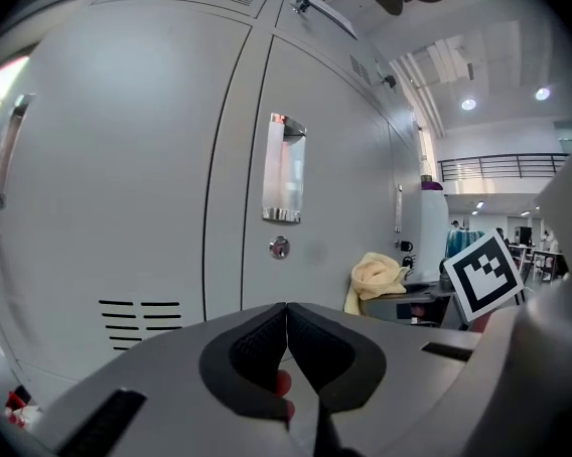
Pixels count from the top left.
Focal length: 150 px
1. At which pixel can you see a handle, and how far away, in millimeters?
(285, 169), 139 millimeters
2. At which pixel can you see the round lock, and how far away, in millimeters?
(278, 247), 139 millimeters
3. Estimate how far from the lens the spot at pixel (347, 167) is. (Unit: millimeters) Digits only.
188
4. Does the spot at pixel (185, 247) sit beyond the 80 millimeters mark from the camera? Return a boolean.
True
